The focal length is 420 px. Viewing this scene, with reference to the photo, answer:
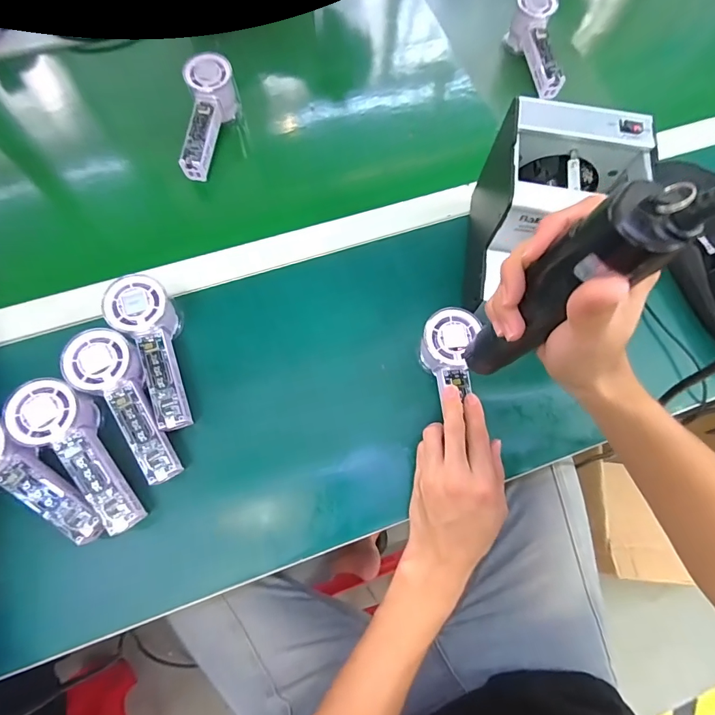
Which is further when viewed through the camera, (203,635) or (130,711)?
(130,711)

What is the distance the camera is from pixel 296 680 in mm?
492

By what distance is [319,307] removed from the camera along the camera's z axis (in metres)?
0.464

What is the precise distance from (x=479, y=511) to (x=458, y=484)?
2.8cm

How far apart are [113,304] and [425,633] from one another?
0.400 m

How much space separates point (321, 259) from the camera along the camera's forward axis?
479 mm

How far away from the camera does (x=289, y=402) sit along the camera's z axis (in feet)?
1.413

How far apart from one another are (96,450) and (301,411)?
0.609 ft

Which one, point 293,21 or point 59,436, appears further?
point 293,21

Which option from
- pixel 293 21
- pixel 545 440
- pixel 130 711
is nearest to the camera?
pixel 545 440

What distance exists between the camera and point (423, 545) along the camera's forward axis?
0.355m

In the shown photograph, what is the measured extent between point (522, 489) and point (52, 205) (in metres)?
0.982

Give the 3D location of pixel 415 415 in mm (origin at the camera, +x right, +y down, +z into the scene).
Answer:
(59, 59, 425)

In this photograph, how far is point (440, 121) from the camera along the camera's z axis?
577 millimetres

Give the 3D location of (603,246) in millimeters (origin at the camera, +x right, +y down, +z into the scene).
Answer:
(105, -47, 178)

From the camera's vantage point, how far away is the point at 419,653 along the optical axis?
1.112 feet

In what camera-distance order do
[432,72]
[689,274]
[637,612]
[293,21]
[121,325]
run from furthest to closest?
[637,612] → [293,21] → [432,72] → [689,274] → [121,325]

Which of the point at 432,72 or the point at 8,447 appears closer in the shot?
the point at 8,447

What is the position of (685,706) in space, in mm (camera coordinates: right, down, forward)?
(798, 848, 1008)

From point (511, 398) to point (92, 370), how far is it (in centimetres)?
40.1

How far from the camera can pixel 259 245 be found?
0.532 m

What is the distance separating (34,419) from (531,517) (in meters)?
0.579

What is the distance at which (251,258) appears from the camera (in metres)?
0.514
